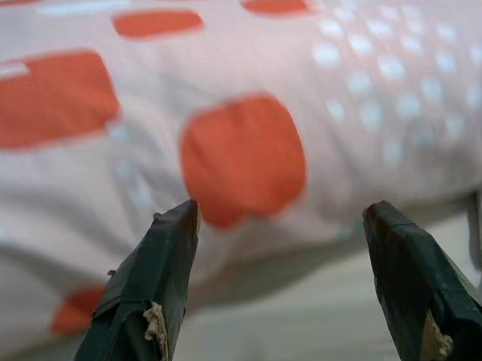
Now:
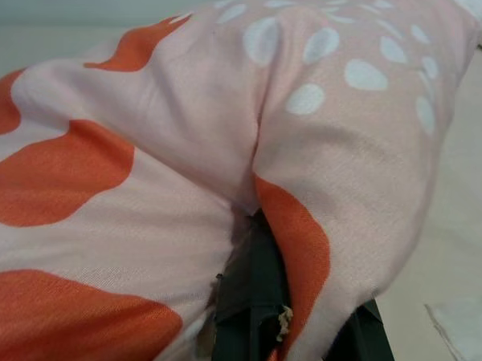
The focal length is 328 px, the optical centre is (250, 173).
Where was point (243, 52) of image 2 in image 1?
out of view
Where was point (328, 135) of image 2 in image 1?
out of view
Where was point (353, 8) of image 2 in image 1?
out of view
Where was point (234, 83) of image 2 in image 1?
out of view
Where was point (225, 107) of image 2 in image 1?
out of view
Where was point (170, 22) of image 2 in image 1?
out of view
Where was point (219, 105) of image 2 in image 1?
out of view
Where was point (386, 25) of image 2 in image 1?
out of view
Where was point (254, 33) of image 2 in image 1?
out of view
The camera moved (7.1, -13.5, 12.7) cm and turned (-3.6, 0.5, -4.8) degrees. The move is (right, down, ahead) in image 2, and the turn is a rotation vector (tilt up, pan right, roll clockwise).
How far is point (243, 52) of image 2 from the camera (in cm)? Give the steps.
In image 1: out of view, so can't triangulate
Estimated depth ≈ 10.7 cm
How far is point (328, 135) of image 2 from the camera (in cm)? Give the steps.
In image 1: out of view, so can't triangulate
Estimated depth ≈ 8.0 cm
